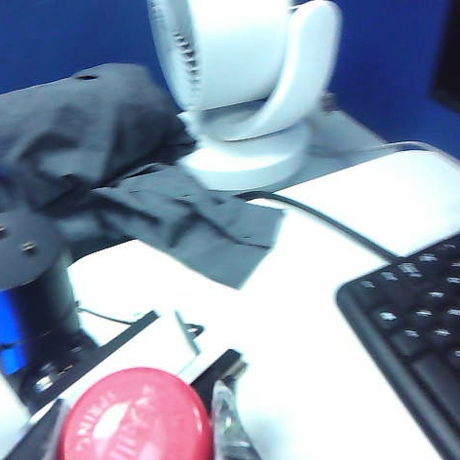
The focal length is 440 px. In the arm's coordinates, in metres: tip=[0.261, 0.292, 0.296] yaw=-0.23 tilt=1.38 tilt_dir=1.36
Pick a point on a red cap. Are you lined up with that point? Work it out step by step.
Red cap: pixel (135, 414)
Spot straight below the gripper: (140, 405)
Error right in the picture ≈ -0.001 m
Error up in the picture ≈ -0.002 m
Picture right, in the arm's axes = (cos(yaw), sin(yaw)) = (cos(-0.23), sin(-0.23)) = (0.974, -0.228)
Picture up, in the arm's axes = (-sin(yaw), cos(yaw)) = (0.228, 0.974)
Move = error right * picture right + error up * picture up = -0.001 * (0.974, -0.228) + (-0.002) * (0.228, 0.974) = (-0.001, -0.002) m
New position = tip + move = (0.261, 0.292) + (-0.001, -0.002) = (0.260, 0.290) m
Distance to move = sqrt((-0.001)^2 + (-0.002)^2) = 0.002 m
Lined up (within 0.02 m)? 0.002 < 0.02, so yes
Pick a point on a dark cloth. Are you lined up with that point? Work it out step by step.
Dark cloth: pixel (80, 136)
Spot straight below the gripper: (140, 405)
Error right in the picture ≈ -0.116 m
Error up in the picture ≈ 0.353 m
Picture right, in the arm's axes = (cos(yaw), sin(yaw)) = (cos(-0.23), sin(-0.23)) = (0.974, -0.228)
Picture up, in the arm's axes = (-sin(yaw), cos(yaw)) = (0.228, 0.974)
Move = error right * picture right + error up * picture up = -0.116 * (0.974, -0.228) + 0.353 * (0.228, 0.974) = (-0.033, 0.370) m
New position = tip + move = (0.261, 0.292) + (-0.033, 0.370) = (0.228, 0.662) m
Distance to move = sqrt((-0.033)^2 + 0.370^2) = 0.371 m
Lined up (within 0.02 m)? 0.371 >= 0.02, so no
